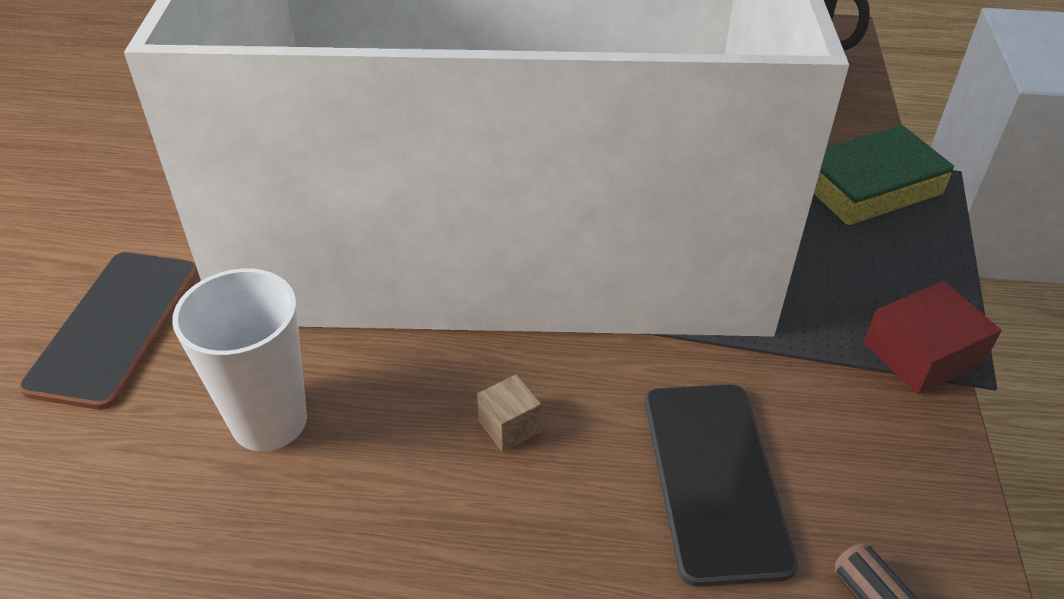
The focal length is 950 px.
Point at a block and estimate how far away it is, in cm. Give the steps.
Position in the image: (931, 337)
Opposite edges: (895, 372), (965, 299)
Apparent size = sqrt((965 - 895)^2 + (372 - 299)^2) = 101 px
True size ≈ 7.1 cm
Distance = focal length * true size / apparent size = 950 * 7.1 / 101 = 66.8 cm
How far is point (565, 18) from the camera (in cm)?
82.1
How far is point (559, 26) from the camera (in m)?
0.827
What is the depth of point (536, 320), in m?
0.668
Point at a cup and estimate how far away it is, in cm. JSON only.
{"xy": [254, 372], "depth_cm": 54.2}
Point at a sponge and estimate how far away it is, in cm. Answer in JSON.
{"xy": [880, 174], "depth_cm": 75.9}
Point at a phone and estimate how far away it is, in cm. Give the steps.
Position in the image: (717, 487)
Opposite edges: (663, 495), (771, 474)
Apparent size = sqrt((771 - 663)^2 + (495 - 474)^2) = 110 px
True size ≈ 6.9 cm
Distance = focal length * true size / apparent size = 950 * 6.9 / 110 = 59.6 cm
